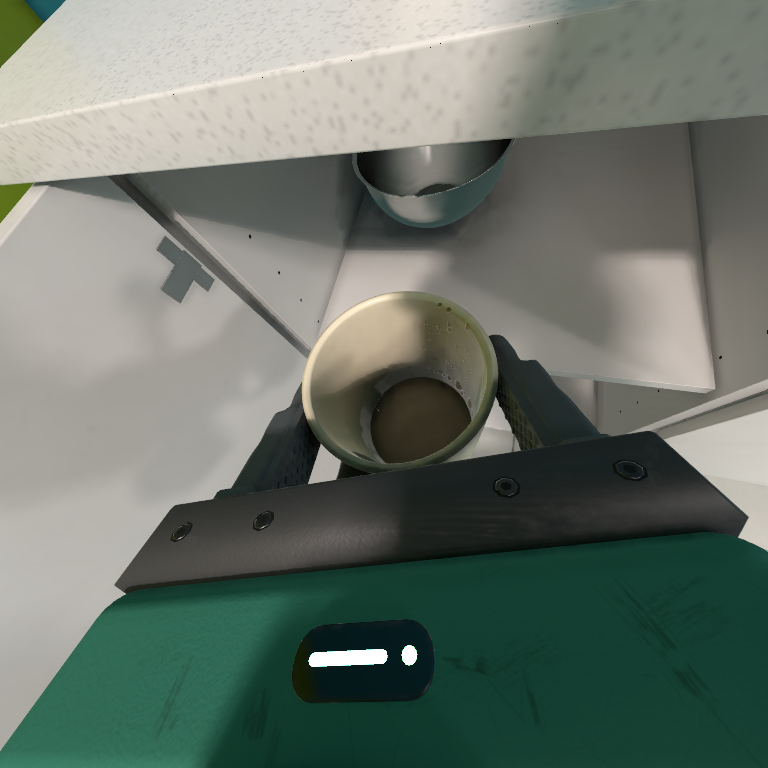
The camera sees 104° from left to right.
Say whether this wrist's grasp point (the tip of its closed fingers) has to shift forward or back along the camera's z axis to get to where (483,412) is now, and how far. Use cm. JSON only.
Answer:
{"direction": "back", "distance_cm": 4.6}

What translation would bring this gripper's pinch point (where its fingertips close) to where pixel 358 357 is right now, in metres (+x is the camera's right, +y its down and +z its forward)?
(-0.023, -0.009, 0.011)

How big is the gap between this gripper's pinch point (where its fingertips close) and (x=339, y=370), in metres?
0.032

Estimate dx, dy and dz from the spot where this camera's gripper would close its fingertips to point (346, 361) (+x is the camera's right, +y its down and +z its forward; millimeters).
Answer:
(-28, -6, 5)

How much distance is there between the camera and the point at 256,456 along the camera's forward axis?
10.7cm

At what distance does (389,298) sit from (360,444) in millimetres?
81

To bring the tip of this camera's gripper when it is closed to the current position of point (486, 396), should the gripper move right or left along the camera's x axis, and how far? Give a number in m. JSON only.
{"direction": "right", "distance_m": 0.028}

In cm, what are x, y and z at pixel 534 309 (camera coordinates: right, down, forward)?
(23.2, -11.5, 46.3)

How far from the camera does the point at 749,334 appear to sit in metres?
0.338

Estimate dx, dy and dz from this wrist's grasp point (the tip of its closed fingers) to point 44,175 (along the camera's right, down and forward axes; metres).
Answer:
(-0.216, -0.122, 0.032)

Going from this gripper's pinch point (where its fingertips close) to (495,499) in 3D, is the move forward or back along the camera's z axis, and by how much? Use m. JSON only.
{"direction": "back", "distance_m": 0.098}

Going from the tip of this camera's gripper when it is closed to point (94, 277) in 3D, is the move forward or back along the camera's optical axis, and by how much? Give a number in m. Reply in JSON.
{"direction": "forward", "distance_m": 0.077}

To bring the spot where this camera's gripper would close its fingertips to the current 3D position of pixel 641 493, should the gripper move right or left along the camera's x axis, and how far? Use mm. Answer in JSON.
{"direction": "right", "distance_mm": 33}

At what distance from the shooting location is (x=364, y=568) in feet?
0.168

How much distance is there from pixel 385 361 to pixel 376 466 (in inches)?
3.42

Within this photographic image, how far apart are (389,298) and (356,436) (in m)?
0.079

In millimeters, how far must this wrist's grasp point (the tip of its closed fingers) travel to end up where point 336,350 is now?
34

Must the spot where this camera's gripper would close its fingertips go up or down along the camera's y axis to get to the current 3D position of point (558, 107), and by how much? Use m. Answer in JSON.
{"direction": "up", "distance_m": 0.085}

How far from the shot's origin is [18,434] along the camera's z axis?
209 mm

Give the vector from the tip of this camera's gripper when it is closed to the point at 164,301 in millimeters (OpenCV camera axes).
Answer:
(-214, -72, 129)
